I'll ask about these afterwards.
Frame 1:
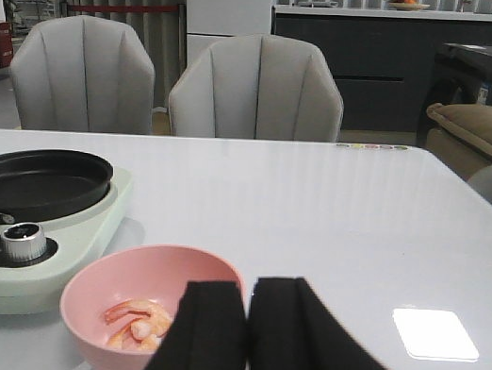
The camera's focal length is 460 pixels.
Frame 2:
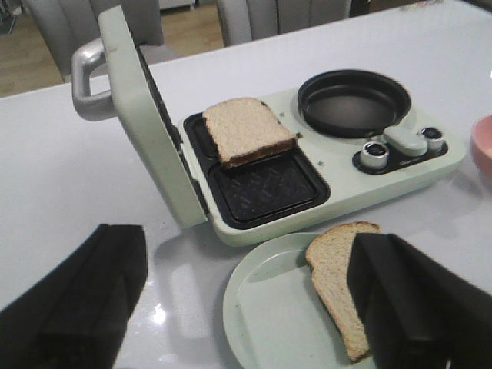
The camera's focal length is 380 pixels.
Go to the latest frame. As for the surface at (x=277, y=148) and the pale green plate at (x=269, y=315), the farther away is the surface at (x=277, y=148).
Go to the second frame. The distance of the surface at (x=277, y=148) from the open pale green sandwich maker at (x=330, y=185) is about 90 mm.
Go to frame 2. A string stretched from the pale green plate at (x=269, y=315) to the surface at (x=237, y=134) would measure 238 mm.
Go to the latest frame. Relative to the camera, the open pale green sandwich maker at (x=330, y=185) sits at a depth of 459 mm.
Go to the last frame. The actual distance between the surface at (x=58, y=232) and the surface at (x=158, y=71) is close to 440 mm.
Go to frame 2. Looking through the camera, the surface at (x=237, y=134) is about 522 mm away.
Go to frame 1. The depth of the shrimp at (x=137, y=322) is 368 mm.
